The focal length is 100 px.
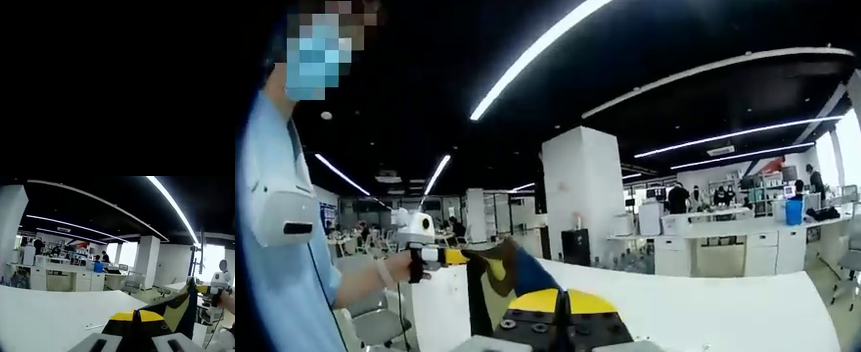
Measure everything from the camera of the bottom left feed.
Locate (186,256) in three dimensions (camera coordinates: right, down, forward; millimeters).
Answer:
(3460, -436, 4237)

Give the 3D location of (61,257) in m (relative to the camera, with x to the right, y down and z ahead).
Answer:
(-3.136, -0.347, 5.021)

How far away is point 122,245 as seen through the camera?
6.571 metres

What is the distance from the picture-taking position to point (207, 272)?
3147 mm

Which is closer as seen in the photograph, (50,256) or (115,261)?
(50,256)

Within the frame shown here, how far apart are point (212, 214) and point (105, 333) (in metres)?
3.575

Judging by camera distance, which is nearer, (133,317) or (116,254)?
(133,317)

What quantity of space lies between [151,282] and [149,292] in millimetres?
754

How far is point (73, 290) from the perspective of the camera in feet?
8.186

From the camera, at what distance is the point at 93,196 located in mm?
2228

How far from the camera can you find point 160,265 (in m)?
5.278

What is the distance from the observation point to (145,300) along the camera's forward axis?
3255 mm

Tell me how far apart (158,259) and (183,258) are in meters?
1.501

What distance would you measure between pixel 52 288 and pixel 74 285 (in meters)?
1.098

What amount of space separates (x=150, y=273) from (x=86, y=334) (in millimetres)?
4553

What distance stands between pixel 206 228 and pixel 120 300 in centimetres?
404.8

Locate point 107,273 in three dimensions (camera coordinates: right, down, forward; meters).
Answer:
(-0.291, 0.271, 2.822)

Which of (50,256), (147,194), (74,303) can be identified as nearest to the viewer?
(74,303)

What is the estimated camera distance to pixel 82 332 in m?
0.449

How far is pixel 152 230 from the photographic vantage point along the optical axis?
13.574ft

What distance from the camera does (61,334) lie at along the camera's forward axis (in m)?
0.375

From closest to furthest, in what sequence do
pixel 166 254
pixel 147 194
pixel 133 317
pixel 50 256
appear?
pixel 133 317 < pixel 147 194 < pixel 50 256 < pixel 166 254

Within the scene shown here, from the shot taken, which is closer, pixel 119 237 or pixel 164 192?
pixel 164 192
